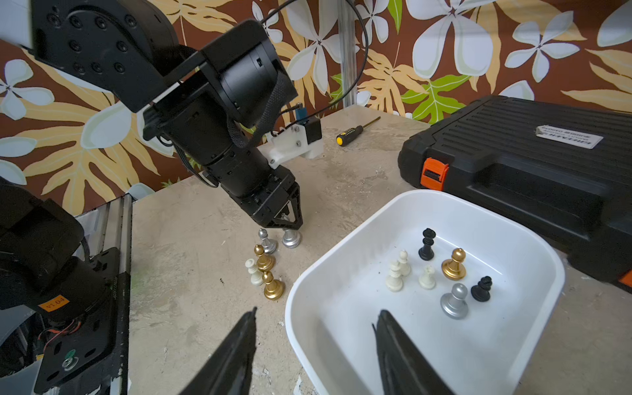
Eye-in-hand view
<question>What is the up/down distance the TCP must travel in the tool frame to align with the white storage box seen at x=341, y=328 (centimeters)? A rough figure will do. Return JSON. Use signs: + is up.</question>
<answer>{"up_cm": -14}</answer>
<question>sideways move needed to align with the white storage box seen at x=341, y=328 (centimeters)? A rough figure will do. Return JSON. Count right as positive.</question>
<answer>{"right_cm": 3}</answer>
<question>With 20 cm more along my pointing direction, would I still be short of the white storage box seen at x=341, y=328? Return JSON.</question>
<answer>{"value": false}</answer>
